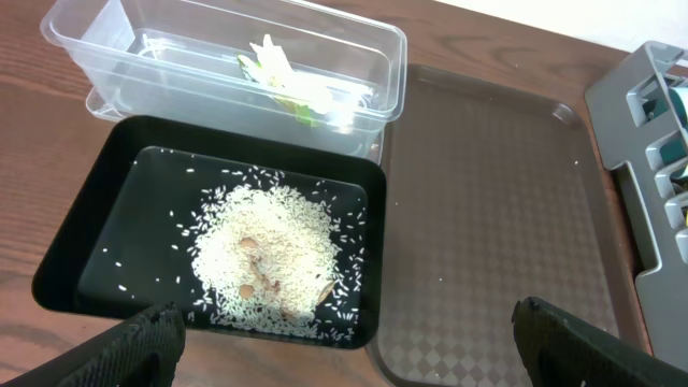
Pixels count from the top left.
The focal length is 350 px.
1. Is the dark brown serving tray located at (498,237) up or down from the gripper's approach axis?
You'd move down.
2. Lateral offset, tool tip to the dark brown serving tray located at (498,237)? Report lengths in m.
Just about 0.175m right.
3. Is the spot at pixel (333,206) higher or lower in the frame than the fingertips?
In the frame, the spot at pixel (333,206) appears higher than the fingertips.
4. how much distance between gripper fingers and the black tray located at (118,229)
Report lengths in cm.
About 31.2cm straight-line.
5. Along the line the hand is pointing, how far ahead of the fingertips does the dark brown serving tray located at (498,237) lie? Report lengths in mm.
The dark brown serving tray located at (498,237): 269mm.
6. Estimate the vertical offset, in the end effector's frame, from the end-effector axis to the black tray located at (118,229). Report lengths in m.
You'd move 0.100m down.
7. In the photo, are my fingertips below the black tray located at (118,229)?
Yes.
